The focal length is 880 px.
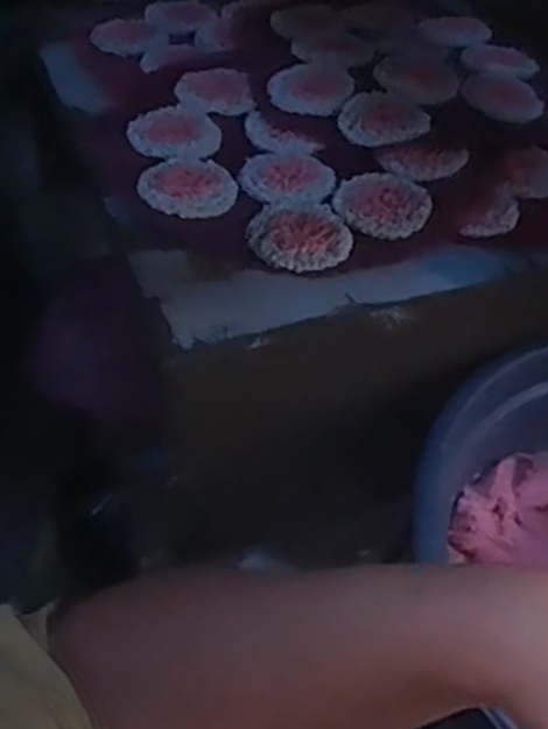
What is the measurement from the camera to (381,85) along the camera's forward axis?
808mm

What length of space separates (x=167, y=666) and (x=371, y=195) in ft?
1.555

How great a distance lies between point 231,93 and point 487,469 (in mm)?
409

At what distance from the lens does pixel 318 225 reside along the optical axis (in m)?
0.682

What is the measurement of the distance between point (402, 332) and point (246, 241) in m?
0.139

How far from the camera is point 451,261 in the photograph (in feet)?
2.198

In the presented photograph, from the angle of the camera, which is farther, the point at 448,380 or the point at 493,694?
the point at 448,380

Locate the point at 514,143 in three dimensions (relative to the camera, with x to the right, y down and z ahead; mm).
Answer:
(220, -202, 788)

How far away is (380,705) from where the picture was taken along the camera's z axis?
287mm

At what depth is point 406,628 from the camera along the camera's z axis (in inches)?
10.85

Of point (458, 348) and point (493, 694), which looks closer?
point (493, 694)

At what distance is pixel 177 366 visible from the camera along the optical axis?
1.936 feet

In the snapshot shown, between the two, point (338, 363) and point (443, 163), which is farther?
point (443, 163)

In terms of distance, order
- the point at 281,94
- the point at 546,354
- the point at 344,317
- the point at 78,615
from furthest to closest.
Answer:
1. the point at 281,94
2. the point at 546,354
3. the point at 344,317
4. the point at 78,615

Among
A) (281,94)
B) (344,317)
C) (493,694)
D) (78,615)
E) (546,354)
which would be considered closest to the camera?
(493,694)

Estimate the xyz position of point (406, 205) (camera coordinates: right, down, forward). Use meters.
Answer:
(0.107, -0.129, 0.703)

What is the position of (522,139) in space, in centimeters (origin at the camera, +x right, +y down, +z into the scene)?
(23.0, -20.8, 79.5)

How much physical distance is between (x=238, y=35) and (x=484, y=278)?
1.385ft

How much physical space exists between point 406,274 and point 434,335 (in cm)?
5.1

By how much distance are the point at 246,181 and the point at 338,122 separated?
0.402ft

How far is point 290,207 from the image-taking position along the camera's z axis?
0.698 metres

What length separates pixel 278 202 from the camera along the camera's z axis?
704mm

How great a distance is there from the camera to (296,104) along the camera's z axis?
804 millimetres
